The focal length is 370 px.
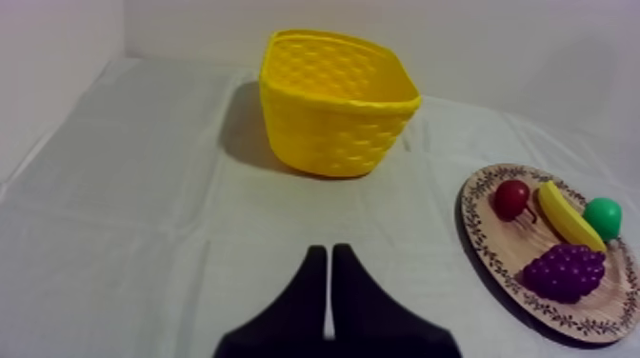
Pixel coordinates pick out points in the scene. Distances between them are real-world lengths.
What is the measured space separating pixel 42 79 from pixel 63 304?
12.90 inches

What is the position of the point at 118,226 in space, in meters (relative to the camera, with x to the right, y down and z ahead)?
(-0.208, 0.046, 0.338)

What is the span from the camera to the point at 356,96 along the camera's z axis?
594mm

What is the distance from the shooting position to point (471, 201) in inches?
17.86

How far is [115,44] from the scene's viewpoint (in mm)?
597

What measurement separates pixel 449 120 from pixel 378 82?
17.9 cm

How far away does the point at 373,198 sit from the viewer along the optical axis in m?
0.442

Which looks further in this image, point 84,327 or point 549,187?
point 549,187

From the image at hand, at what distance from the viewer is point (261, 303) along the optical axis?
12.05 inches

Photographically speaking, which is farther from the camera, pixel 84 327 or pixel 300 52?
pixel 300 52

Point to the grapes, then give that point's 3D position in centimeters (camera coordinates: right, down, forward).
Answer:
(564, 272), at (26.7, 10.0, 33.0)

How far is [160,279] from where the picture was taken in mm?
303

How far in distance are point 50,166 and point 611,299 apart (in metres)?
0.752

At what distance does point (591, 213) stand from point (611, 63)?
51.1 centimetres

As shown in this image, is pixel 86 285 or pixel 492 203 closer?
pixel 86 285

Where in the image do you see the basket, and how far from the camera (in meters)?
[338, 106], 0.372 meters

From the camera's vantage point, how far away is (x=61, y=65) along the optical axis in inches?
16.98

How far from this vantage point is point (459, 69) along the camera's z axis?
0.685m

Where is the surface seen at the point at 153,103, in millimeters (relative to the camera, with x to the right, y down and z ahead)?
(-258, -122, 522)
